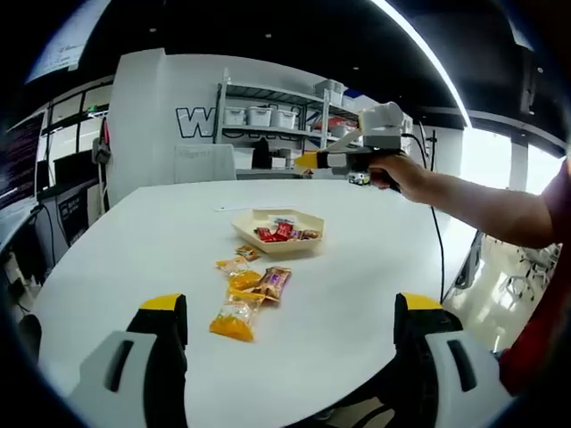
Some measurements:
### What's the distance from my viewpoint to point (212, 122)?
approx. 2.4 metres

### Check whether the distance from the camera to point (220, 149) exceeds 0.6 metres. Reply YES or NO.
YES

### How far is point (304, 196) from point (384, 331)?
approx. 0.7 metres

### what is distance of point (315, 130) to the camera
approx. 3.0 metres

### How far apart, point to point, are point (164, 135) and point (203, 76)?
approx. 1.1 metres

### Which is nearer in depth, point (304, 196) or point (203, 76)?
point (304, 196)

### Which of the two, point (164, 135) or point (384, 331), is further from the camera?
point (164, 135)

